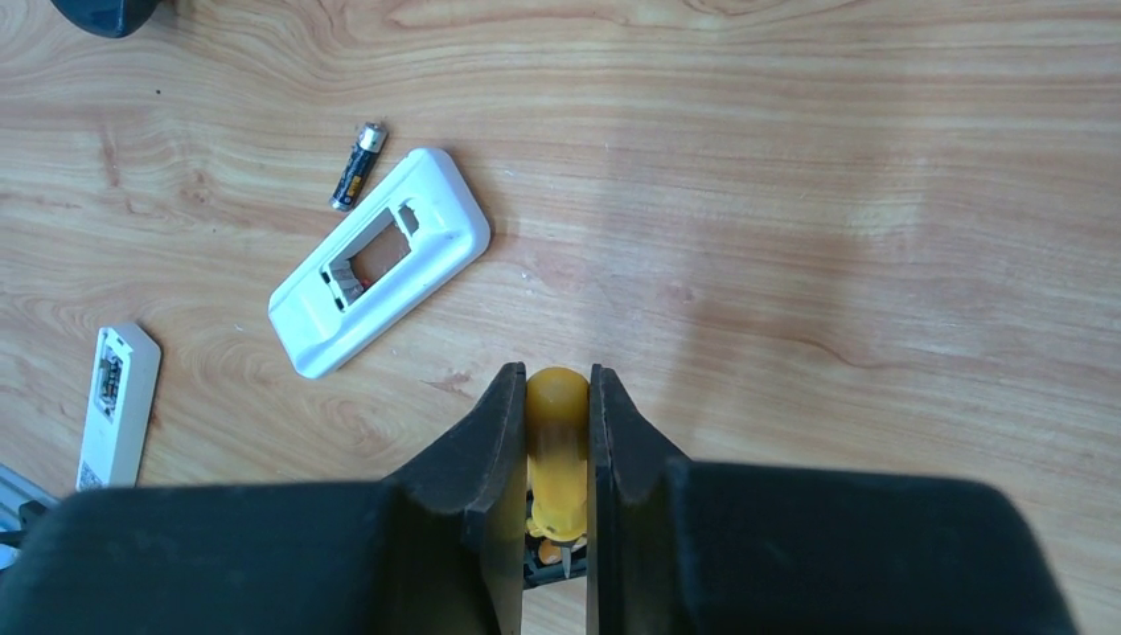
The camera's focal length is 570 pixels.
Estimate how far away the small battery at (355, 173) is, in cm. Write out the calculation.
Physical size ≈ 4.4 cm
Opposite edges: (340, 211), (377, 123)
Size in pixels = sqrt((377 - 340)^2 + (211 - 123)^2) = 95 px
Depth = focal length * physical size / size in pixels = 570 * 4.4 / 95 = 26.4 cm
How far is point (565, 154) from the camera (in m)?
0.212
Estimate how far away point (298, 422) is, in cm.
31.1
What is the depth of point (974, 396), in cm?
16.6
